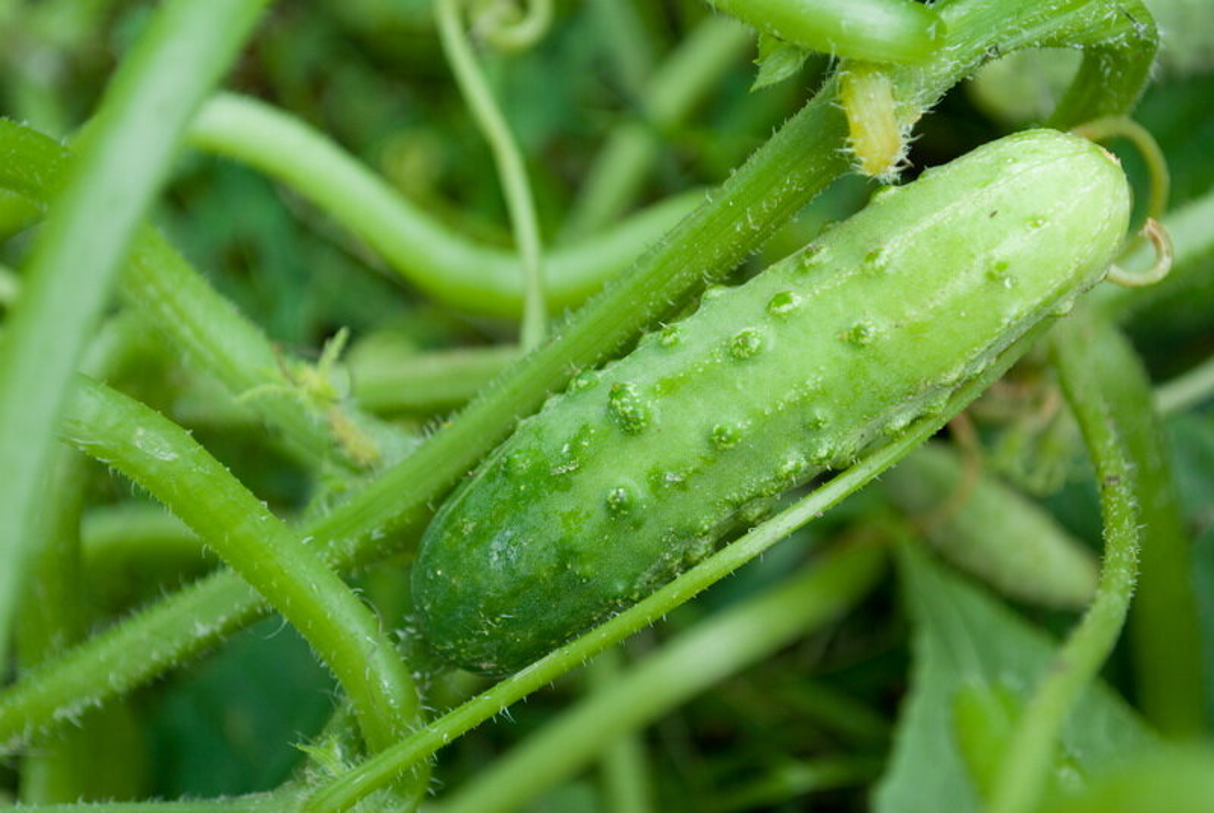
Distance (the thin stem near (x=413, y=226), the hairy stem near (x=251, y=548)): 11.5cm.
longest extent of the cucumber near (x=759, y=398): 10.0cm.
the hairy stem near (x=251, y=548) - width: 0.8cm.
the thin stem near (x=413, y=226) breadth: 1.1cm.
